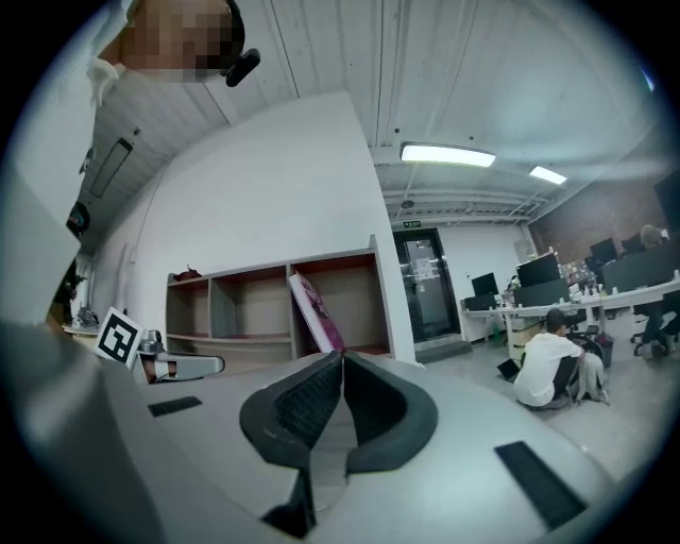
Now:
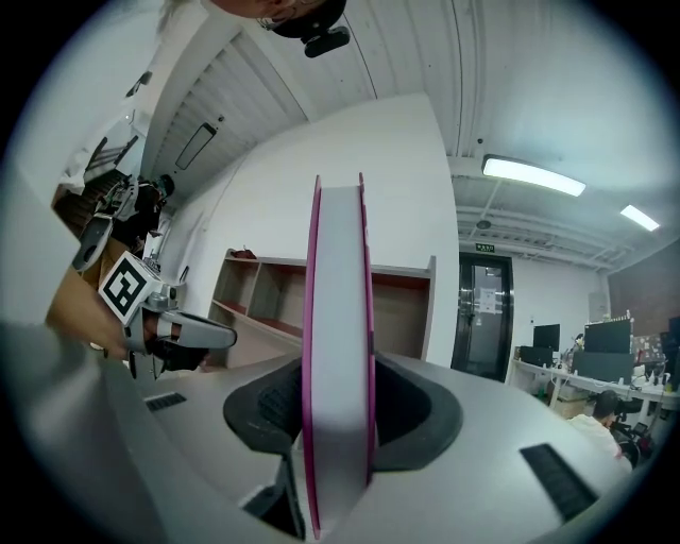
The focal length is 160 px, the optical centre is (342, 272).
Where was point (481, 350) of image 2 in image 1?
[431, 311]
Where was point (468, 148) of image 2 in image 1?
[386, 138]
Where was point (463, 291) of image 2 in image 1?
[402, 266]
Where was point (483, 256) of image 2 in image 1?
[412, 232]
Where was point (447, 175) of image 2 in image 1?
[371, 165]
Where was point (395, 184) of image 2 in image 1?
[326, 179]
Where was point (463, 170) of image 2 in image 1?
[383, 159]
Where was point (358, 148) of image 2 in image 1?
[285, 148]
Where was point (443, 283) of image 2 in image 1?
[384, 256]
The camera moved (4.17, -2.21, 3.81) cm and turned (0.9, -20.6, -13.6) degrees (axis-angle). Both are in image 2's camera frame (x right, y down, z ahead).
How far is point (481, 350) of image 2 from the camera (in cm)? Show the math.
Same point in image 1: (431, 311)
Lens distortion: too large to triangulate
Estimated depth: about 217.9 cm
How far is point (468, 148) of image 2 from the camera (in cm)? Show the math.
Same point in image 1: (386, 138)
Lens distortion: too large to triangulate
Estimated depth: about 115.5 cm
